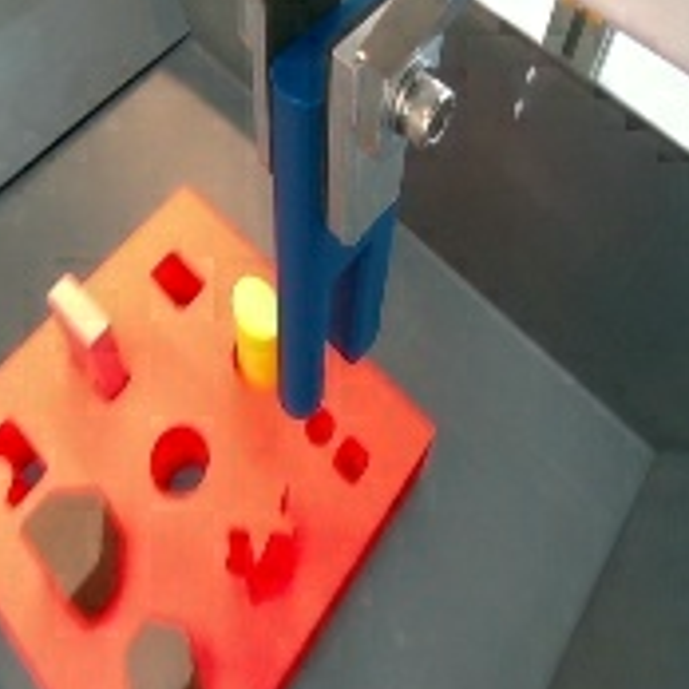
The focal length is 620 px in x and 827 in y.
Find the difference in distance from the camera, the surface at [93, 73] versus the surface at [461, 679]. In cm, please.
14.3 centimeters.
Find the difference in distance from the camera, the surface at [386, 326] versus the surface at [73, 572]. In cm, please.
18.9 centimeters.
Find the difference in distance from the camera, the surface at [259, 172] versus the surface at [675, 338]. In cm, please.
11.1 centimeters.
What is the distance between the camera and the surface at [512, 100], in cm?
42.6 centimeters.
Estimate, in the real 3D scene, the distance from the surface at [93, 73] to the surface at [675, 338]. In cm, please.
49.3 centimeters.
